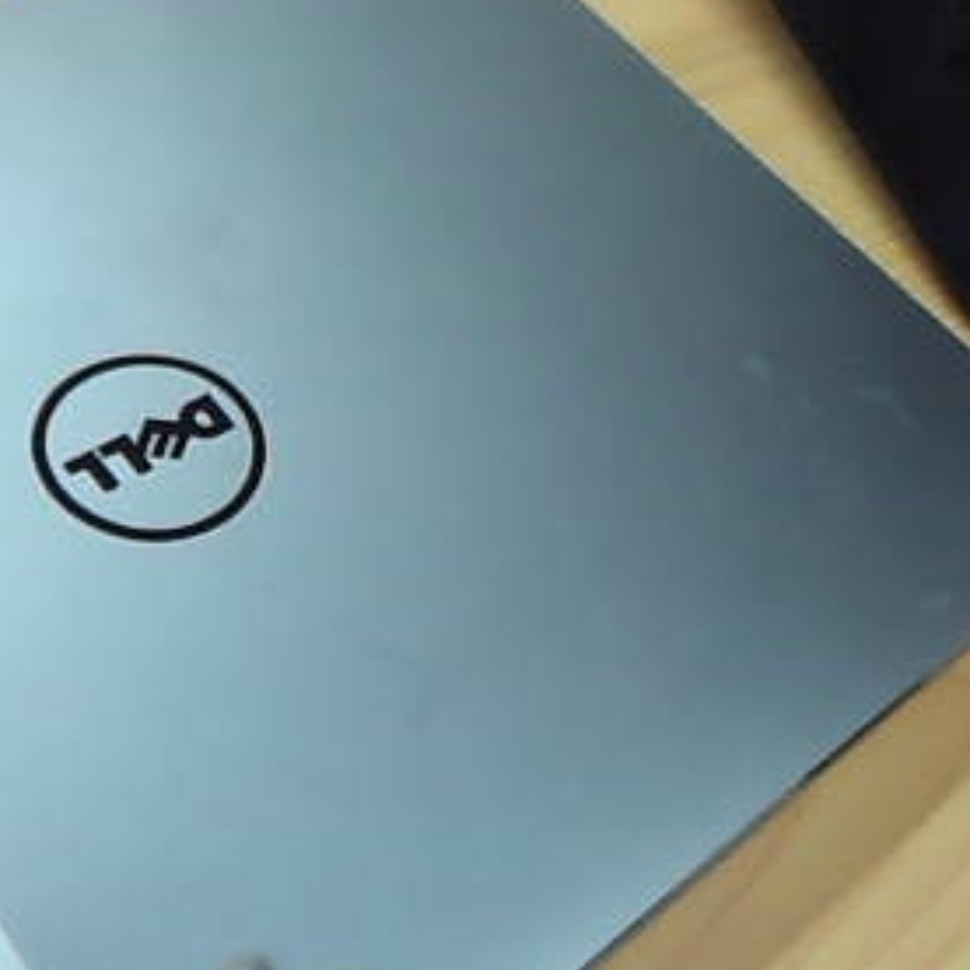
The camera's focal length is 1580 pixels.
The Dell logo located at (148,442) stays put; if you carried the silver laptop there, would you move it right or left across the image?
left
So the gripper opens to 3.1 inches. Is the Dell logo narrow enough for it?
yep
